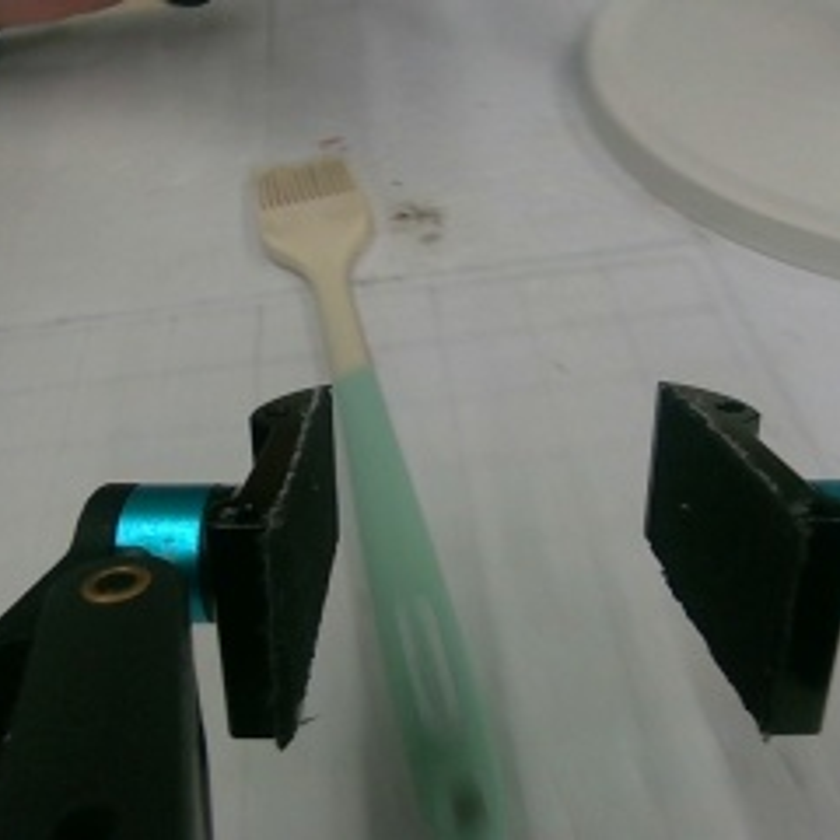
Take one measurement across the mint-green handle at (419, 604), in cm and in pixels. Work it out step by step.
Physical size ≈ 1.4 cm
Edge pixels: (376, 616), (447, 597)
Size in pixels = sqrt((447 - 376)^2 + (616 - 597)^2) = 73 px
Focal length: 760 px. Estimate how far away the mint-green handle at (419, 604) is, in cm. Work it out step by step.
Distance from the camera = focal length * physical size / size in pixels = 760 * 1.4 / 73 = 14.6 cm
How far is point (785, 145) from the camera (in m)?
0.223
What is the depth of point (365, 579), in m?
0.156
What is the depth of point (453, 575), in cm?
15.5
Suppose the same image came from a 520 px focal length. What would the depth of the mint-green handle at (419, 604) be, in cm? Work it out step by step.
Distance from the camera = focal length * physical size / size in pixels = 520 * 1.4 / 73 = 10.0 cm
